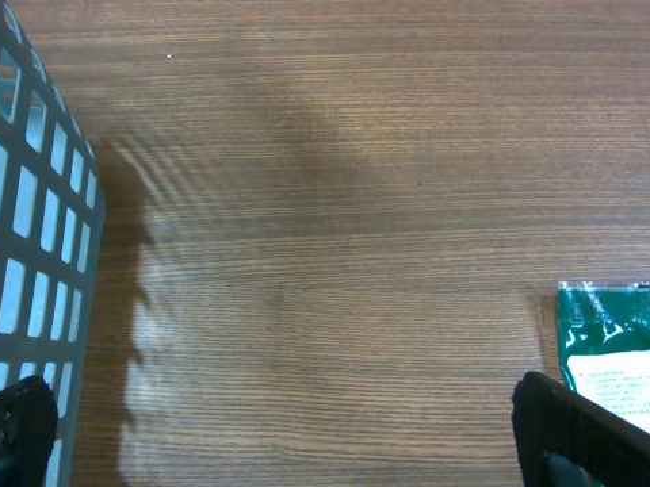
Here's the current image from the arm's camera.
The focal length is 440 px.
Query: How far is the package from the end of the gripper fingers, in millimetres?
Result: The gap is 283 millimeters.
